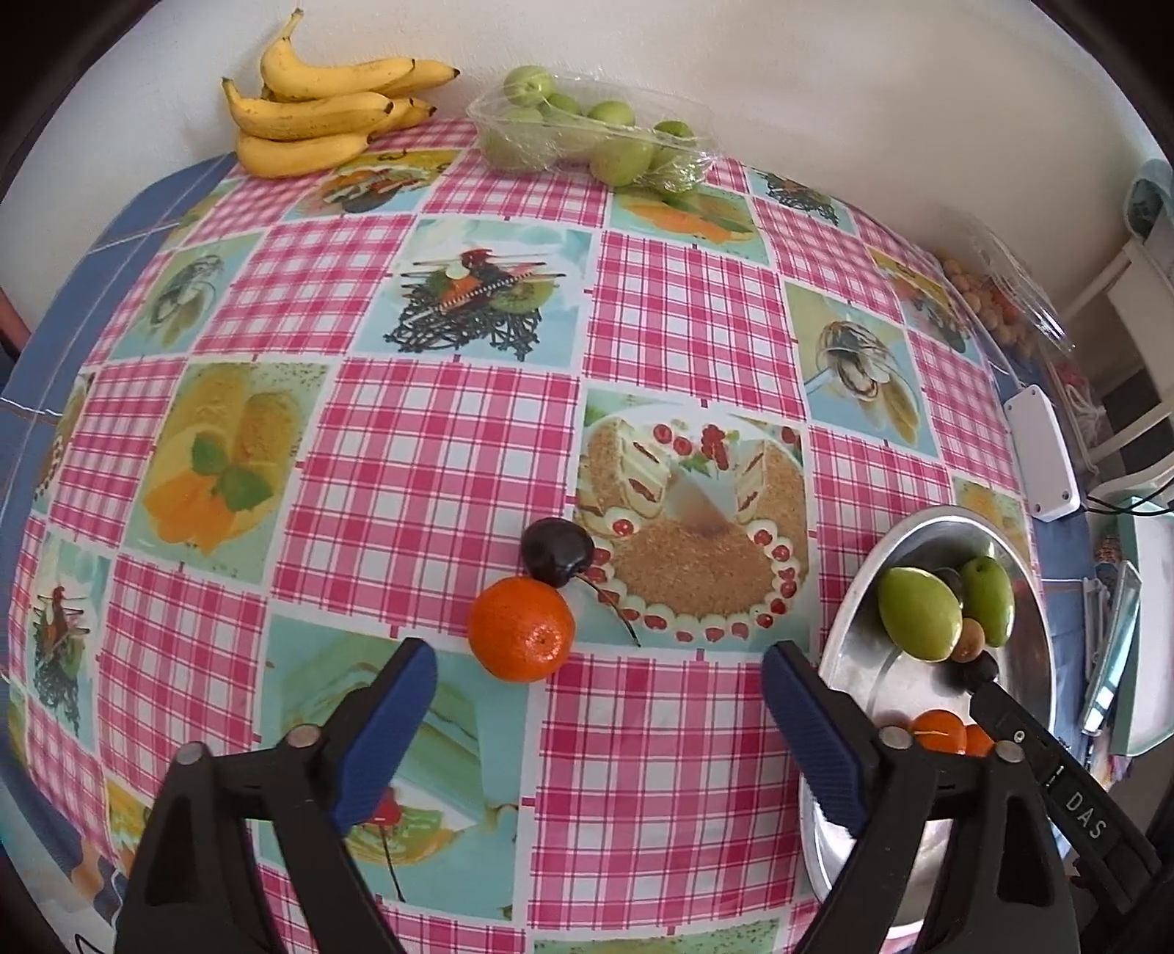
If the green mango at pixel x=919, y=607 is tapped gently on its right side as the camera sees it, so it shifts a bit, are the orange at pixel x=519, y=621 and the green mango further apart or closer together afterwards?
Closer together
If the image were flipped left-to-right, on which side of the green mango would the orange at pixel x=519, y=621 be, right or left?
Right
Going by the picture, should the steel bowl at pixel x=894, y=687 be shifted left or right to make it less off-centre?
Left
